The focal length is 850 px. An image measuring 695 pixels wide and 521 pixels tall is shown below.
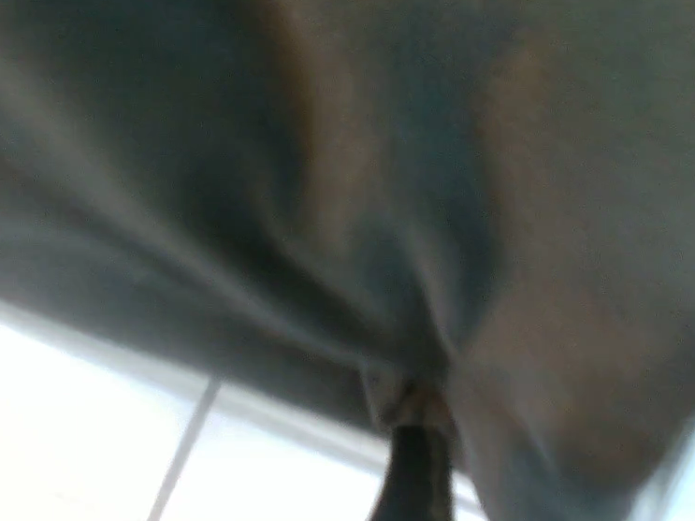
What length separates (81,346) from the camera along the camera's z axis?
0.177 meters

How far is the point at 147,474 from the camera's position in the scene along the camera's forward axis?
7.40 inches

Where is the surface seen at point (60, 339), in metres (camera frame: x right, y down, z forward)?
(-0.059, 0.016, 0.177)

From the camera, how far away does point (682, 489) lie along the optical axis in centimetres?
17.9

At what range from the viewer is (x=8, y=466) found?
19.0 centimetres

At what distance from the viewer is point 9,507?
19.4cm

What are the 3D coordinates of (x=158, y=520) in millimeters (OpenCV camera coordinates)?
(-43, 59, 192)

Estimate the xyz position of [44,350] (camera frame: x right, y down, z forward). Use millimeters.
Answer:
(-63, 19, 178)

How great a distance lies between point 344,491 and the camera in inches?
7.25

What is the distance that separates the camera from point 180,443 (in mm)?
184

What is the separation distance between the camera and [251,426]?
0.181 m

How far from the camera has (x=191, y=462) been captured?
18.6 cm
